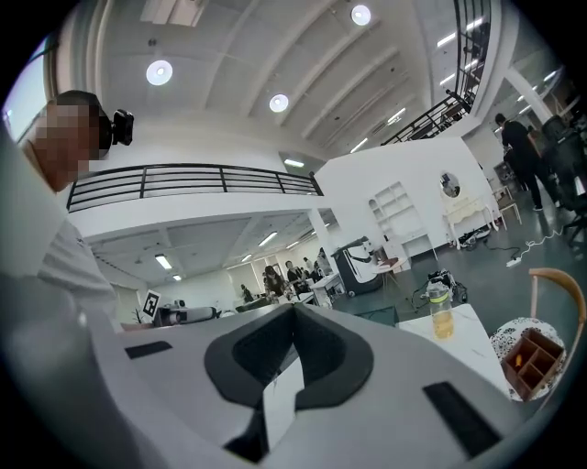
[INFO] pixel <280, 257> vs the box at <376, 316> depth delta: 6.2 m
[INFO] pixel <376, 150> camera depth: 2.8 m
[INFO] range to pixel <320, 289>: 2.9 m
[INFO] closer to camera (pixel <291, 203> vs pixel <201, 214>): Pixel <201, 214>
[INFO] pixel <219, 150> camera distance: 2.8 m
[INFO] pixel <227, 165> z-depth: 2.6 m
